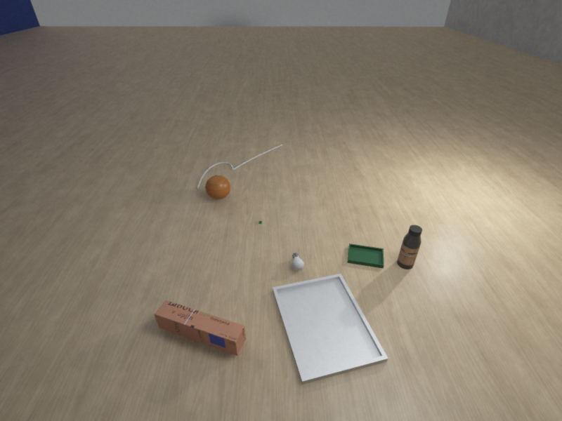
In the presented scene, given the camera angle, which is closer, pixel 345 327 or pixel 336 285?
pixel 345 327

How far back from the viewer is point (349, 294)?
78.0 cm

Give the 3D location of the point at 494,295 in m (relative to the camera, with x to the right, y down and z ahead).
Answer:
(0.509, 0.204, 0.793)

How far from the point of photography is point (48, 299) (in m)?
0.780

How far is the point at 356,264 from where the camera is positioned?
87.6 cm

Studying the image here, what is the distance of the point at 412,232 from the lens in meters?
0.805

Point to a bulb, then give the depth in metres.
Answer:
[297, 262], 0.840 metres

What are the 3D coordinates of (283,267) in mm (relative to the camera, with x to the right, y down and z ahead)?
(6, 149, 866)

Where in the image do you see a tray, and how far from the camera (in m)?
[326,328], 0.715 m

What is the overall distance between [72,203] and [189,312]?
69.1 centimetres

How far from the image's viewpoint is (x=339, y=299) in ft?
2.552

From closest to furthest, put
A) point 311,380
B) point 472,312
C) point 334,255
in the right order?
point 311,380
point 472,312
point 334,255

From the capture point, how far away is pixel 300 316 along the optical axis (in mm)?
741

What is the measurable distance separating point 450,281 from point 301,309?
1.270 ft

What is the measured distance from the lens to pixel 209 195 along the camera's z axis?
43.10 inches

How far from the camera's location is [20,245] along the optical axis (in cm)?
93.1

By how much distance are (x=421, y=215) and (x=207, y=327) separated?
741mm

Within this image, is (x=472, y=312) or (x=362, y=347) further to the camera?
(x=472, y=312)

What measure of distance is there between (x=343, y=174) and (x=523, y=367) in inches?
31.34

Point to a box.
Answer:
(201, 327)
